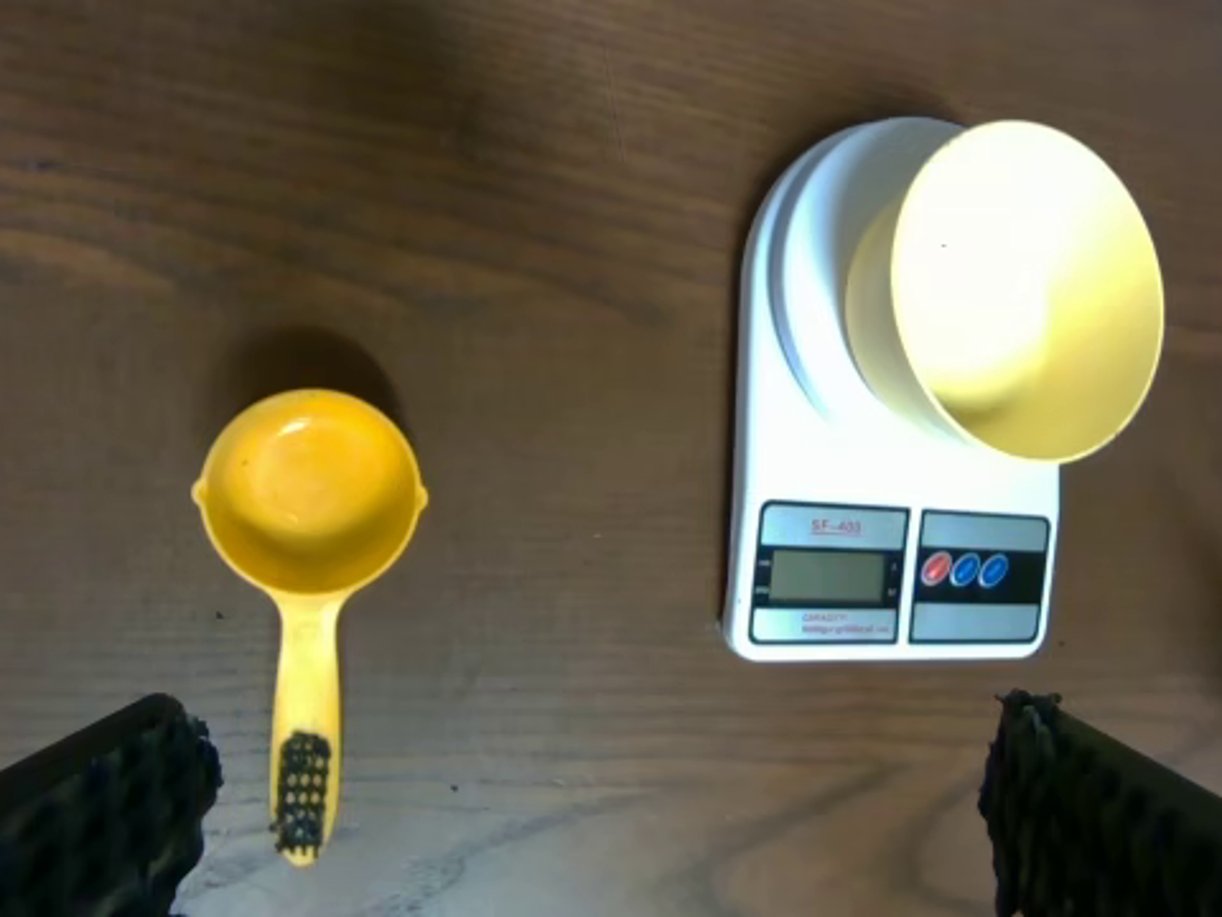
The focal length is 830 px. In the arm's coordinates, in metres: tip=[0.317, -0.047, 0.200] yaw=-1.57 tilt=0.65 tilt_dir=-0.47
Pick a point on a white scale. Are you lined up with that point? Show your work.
White scale: pixel (894, 523)
Where the gripper would land if lowered straight down: (414, 615)
Error right in the picture ≈ 0.184 m
Error up in the picture ≈ 0.036 m
Picture right, in the arm's axes = (cos(yaw), sin(yaw)) = (cos(-1.57), sin(-1.57)) = (0.001, -1.000)
Picture up, in the arm's axes = (-sin(yaw), cos(yaw)) = (1.000, 0.001)
Move = error right · picture right + error up · picture up = 0.184 · (0.001, -1.000) + 0.036 · (1.000, 0.001) = (0.036, -0.184) m
New position = tip + move = (0.317, -0.047) + (0.036, -0.184) = (0.353, -0.231) m
Distance to move = √(0.036² + (-0.184)²) = 0.187 m
Lined up (within 0.02 m)? 0.187 ≥ 0.02, so no
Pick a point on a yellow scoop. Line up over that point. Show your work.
Yellow scoop: pixel (311, 495)
Where the gripper would land if lowered straight down: (414, 615)
Error right in the picture ≈ -0.036 m
Error up in the picture ≈ 0.040 m
Picture right, in the arm's axes = (cos(yaw), sin(yaw)) = (cos(-1.57), sin(-1.57)) = (0.001, -1.000)
Picture up, in the arm's axes = (-sin(yaw), cos(yaw)) = (1.000, 0.001)
Move = error right · picture right + error up · picture up = -0.036 · (0.001, -1.000) + 0.040 · (1.000, 0.001) = (0.040, 0.036) m
New position = tip + move = (0.317, -0.047) + (0.040, 0.036) = (0.357, -0.011) m
Distance to move = √(0.040² + 0.036²) = 0.054 m
Already lined up (within 0.02 m)? 0.054 ≥ 0.02, so no
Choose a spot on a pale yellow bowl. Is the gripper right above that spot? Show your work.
Pale yellow bowl: pixel (1001, 284)
Where the gripper would land if lowered straight down: (414, 615)
Error right in the picture ≈ 0.218 m
Error up in the picture ≈ 0.131 m
Picture right, in the arm's axes = (cos(yaw), sin(yaw)) = (cos(-1.57), sin(-1.57)) = (0.001, -1.000)
Picture up, in the arm's axes = (-sin(yaw), cos(yaw)) = (1.000, 0.001)
Move = error right · picture right + error up · picture up = 0.218 · (0.001, -1.000) + 0.131 · (1.000, 0.001) = (0.131, -0.218) m
New position = tip + move = (0.317, -0.047) + (0.131, -0.218) = (0.448, -0.265) m
Distance to move = √(0.131² + (-0.218)²) = 0.254 m
Lined up (within 0.02 m)? 0.254 ≥ 0.02, so no
